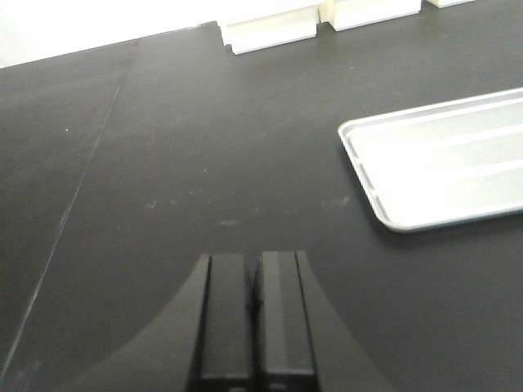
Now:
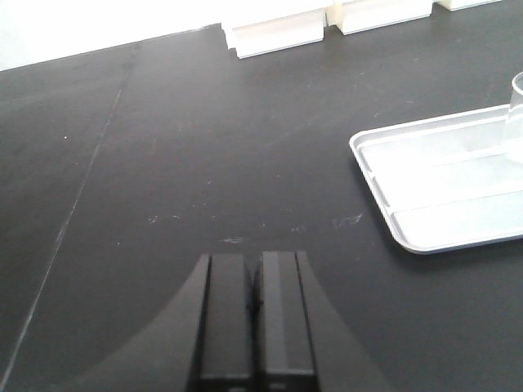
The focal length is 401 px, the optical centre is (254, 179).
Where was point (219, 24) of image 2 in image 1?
[215, 22]
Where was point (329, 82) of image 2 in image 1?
[321, 75]
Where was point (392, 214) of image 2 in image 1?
[377, 196]
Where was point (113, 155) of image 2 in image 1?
[113, 146]
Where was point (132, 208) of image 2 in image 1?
[132, 195]
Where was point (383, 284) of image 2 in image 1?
[367, 259]
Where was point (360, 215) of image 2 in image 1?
[347, 197]
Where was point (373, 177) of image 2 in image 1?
[360, 163]
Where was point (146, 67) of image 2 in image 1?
[144, 63]
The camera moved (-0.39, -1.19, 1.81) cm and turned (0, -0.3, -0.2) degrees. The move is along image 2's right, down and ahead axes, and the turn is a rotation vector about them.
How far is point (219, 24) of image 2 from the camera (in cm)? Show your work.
In image 1: (215, 22)
Lens distortion: small
Without the rotation = (215, 22) rotated by (0, 0.3, 0.2) degrees = (218, 22)
Parallax in y = 22 - 24 = -2 px, too small to triangulate
Depth by eye: about 75.9 cm
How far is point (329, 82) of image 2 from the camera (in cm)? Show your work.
In image 1: (321, 75)
Lens distortion: small
Without the rotation = (321, 75) rotated by (0, 0.3, 0.2) degrees = (324, 75)
Parallax in y = 75 - 82 = -7 px, too small to triangulate
Depth by eye: about 48.7 cm
